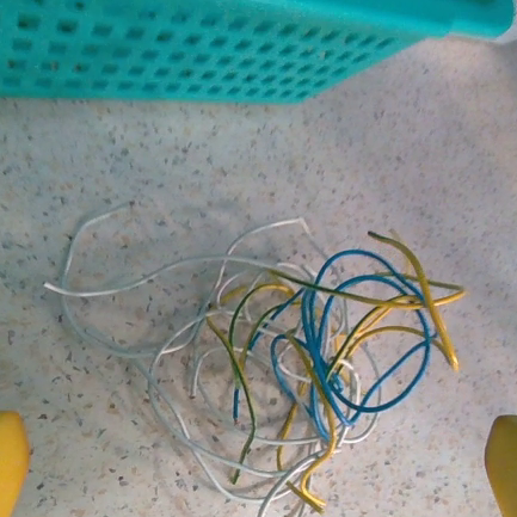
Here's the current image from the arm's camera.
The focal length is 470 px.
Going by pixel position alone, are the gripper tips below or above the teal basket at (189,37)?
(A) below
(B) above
A

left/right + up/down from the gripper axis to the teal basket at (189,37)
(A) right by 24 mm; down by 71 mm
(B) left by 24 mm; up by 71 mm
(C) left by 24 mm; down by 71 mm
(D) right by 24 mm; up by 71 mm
B

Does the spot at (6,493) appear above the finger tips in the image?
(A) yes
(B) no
B

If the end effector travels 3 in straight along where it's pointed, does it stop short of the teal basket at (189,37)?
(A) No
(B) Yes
B

